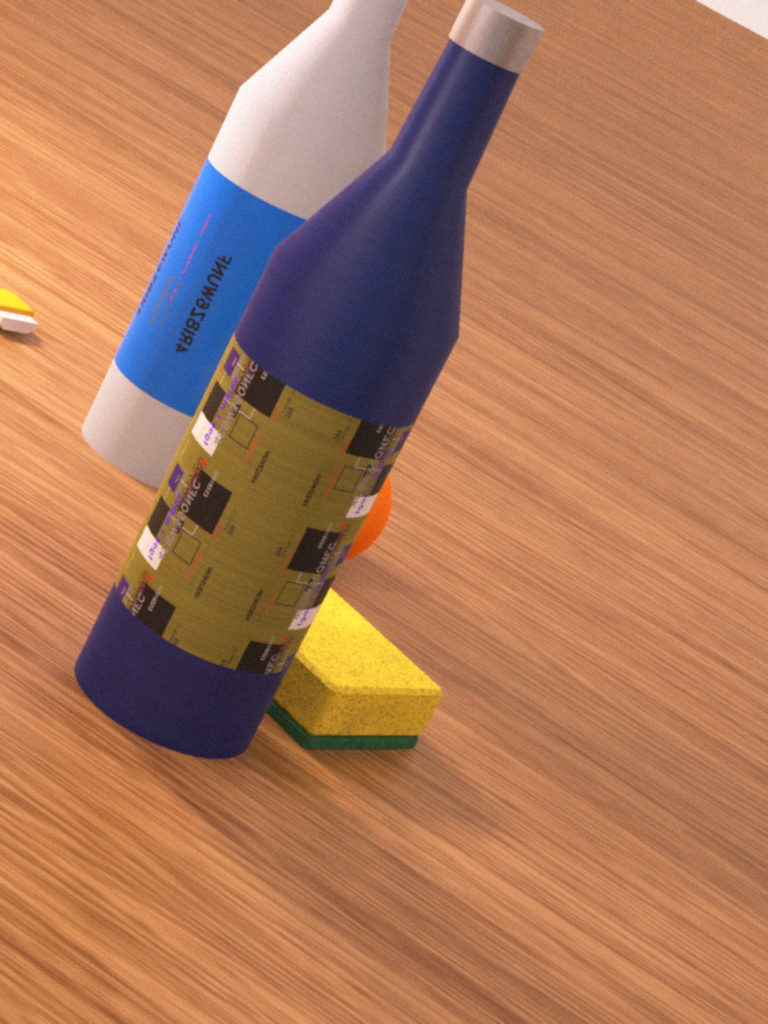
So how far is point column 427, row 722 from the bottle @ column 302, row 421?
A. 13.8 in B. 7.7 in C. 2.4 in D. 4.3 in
B. 7.7 in
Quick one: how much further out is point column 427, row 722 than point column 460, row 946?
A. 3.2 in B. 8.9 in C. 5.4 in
C. 5.4 in
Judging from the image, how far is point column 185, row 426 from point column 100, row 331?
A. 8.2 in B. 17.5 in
A. 8.2 in
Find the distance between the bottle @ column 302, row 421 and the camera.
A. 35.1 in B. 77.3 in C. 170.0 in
A. 35.1 in
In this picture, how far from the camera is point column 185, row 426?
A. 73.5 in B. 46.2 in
B. 46.2 in
